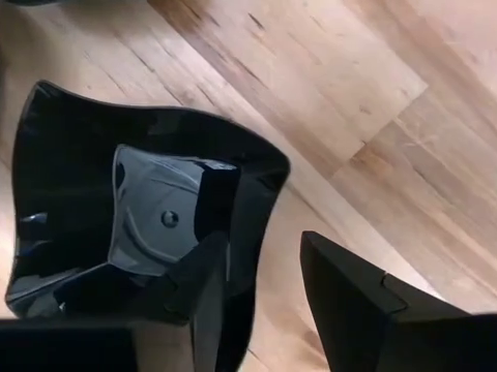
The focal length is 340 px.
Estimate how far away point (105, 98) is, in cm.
13.4
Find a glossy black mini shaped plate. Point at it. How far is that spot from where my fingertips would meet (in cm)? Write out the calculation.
Where the fingertips would meet: pixel (266, 243), depth ≈ 10.9 cm
Glossy black mini shaped plate: pixel (148, 182), depth ≈ 12.8 cm
Forward = object depth - fingertip depth = 12.8 - 10.9 = 1.9 cm
Right of the fingertips ≈ -4.3 cm
Down from the fingertips ≈ -2.0 cm
Distance = sqrt(forward^2 + right^2 + down^2) = sqrt(1.9^2 + (-4.3)^2 + (-2.0)^2) = 5.1 cm
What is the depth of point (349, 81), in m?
0.111
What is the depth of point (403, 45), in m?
0.105
